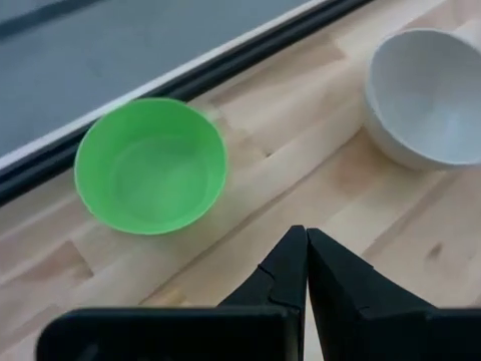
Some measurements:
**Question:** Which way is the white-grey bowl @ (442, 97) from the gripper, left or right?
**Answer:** Relative to my fingers, the white-grey bowl @ (442, 97) is on my right.

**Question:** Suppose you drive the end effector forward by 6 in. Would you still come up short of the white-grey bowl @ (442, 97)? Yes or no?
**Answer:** Yes

